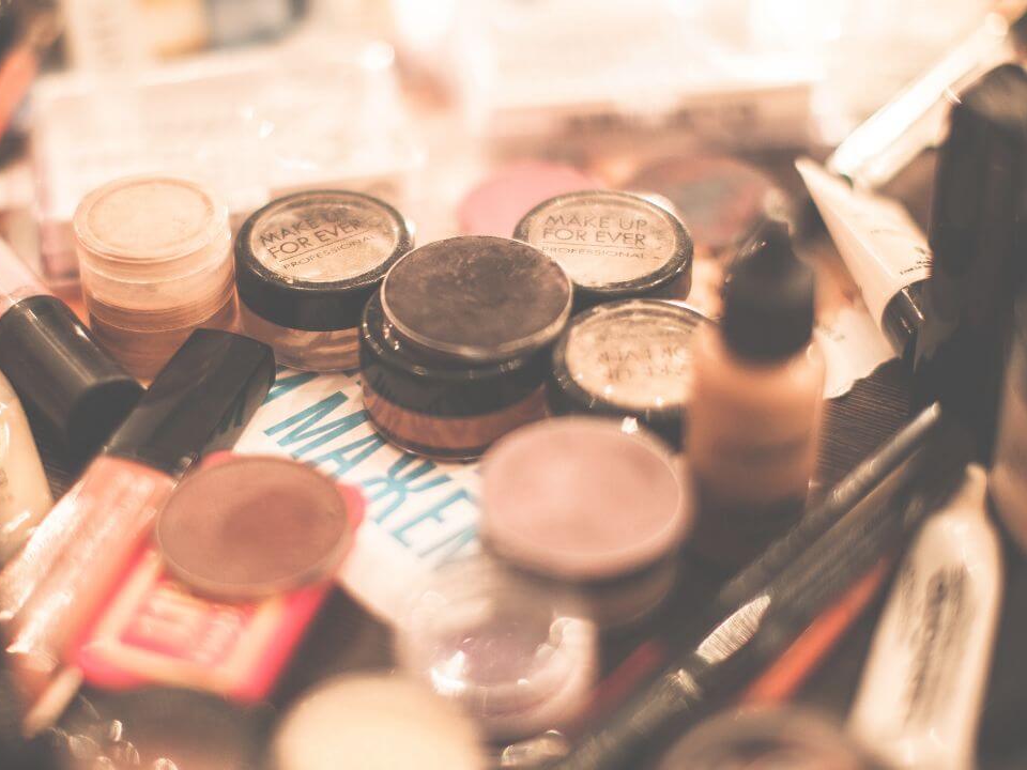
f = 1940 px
[request] Measure how far the foundation bottle @ (754, 403) and the clear plastic jar @ (154, 267) are from each other. Use millimeters.
[reply] 145 mm
[request] dist the round compact lid @ (583, 498) to the powder compact @ (462, 342)? Use millimeters.
[reply] 48 mm
[request] Please tell me the depth of the foundation bottle @ (754, 403) as seen from the camera. Use millimeters.
[reply] 377 mm
[request] Please compute the straight-line distance between point (664, 64) and point (978, 447). Use millimeters.
[reply] 181 mm
[request] Is the clear plastic jar @ (154, 267) or is the round compact lid @ (583, 498) the farther one from the camera?
[reply] the clear plastic jar
